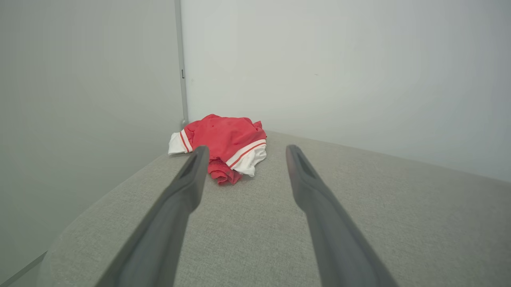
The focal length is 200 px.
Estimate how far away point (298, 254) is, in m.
0.23
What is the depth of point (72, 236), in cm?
25.9
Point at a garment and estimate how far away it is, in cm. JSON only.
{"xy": [233, 136], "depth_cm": 38.8}
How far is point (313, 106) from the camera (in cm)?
71.5
